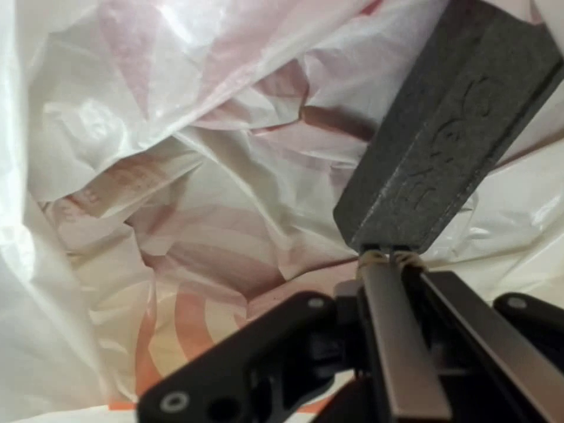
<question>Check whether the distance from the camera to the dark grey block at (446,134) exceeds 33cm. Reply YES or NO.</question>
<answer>NO</answer>
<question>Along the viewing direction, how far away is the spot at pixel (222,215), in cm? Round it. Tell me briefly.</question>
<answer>Close to 28cm.</answer>
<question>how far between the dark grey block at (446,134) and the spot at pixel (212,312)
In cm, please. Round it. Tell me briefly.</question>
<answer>It's about 22cm.</answer>
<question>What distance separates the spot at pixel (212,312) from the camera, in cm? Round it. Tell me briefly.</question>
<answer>Its depth is about 32cm.</answer>
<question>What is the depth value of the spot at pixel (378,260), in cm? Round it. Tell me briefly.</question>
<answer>Roughly 15cm.</answer>
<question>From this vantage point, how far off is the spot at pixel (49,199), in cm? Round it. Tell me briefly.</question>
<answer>Roughly 20cm from the viewpoint.</answer>
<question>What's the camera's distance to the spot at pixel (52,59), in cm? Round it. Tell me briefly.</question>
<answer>17cm, roughly.</answer>
